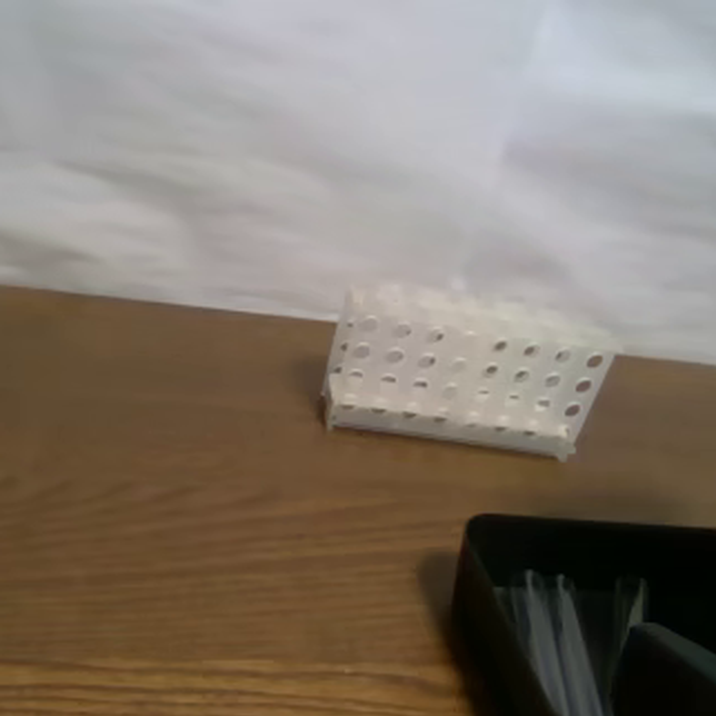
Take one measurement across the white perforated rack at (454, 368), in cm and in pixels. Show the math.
True span ≈ 9.9 cm
Edge pixels: (462, 441), (481, 300)
Apparent span = √((481 - 462)² + (441 - 300)²) = 142 px
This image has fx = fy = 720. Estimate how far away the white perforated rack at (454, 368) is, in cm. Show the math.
Distance = focal length · true span / apparent span = 720 · 9.9 / 142 = 50.2 cm
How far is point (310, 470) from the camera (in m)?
0.454
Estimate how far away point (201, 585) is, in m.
0.353
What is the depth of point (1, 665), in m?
0.295
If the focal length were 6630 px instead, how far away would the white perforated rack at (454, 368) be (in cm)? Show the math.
Distance = focal length · true span / apparent span = 6630 · 9.9 / 142 = 462.2 cm
